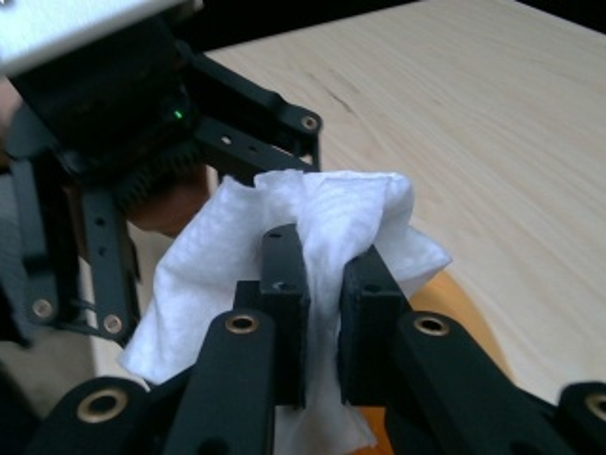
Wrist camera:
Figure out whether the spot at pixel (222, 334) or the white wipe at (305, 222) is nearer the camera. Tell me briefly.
That would be the spot at pixel (222, 334).

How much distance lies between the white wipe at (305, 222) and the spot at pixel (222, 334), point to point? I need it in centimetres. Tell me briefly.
roughly 3.8 cm

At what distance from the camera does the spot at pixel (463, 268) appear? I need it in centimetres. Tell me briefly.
Somewhere near 27.3 cm.

